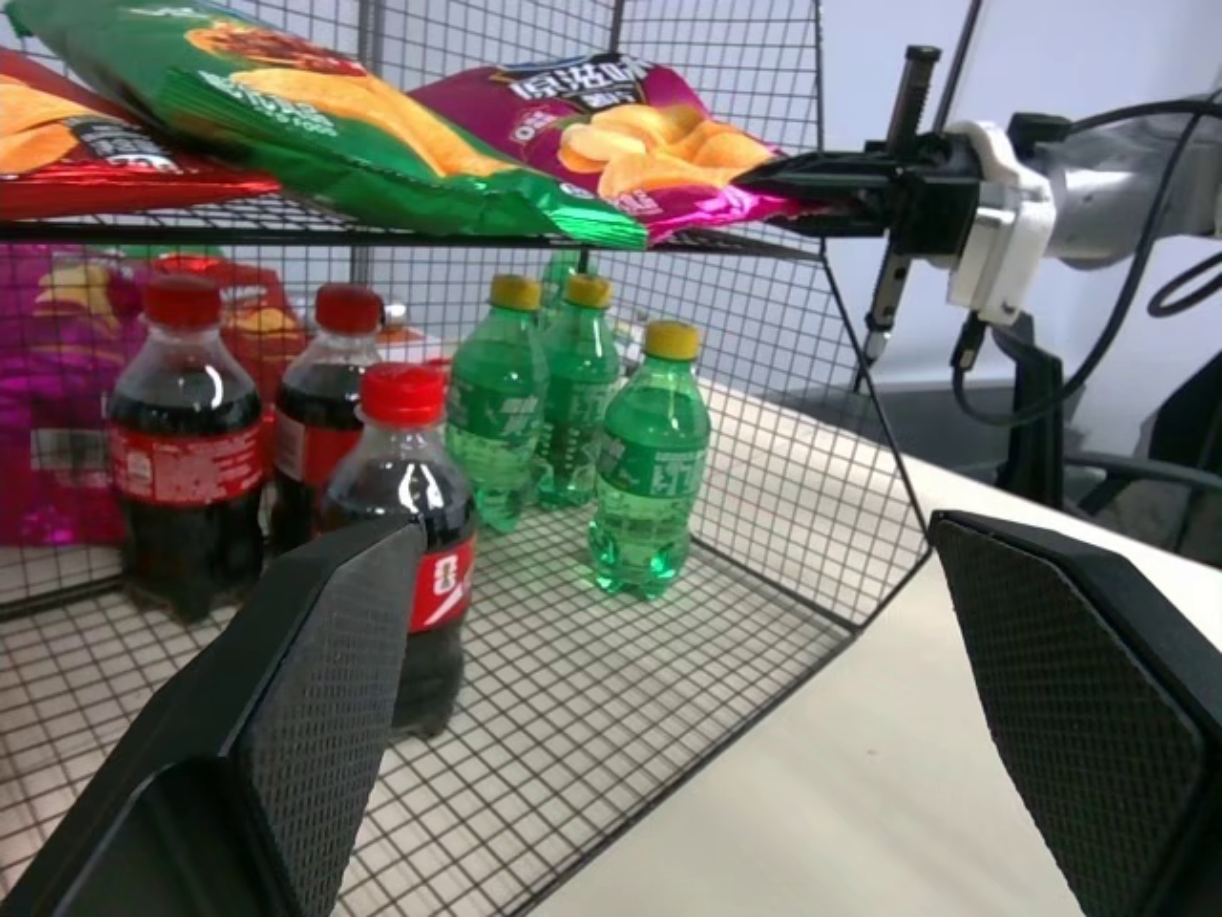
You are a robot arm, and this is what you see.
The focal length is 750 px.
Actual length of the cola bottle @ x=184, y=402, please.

15.7 cm

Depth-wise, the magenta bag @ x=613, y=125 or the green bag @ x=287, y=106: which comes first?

The green bag

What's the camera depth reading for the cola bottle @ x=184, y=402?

30.7 cm

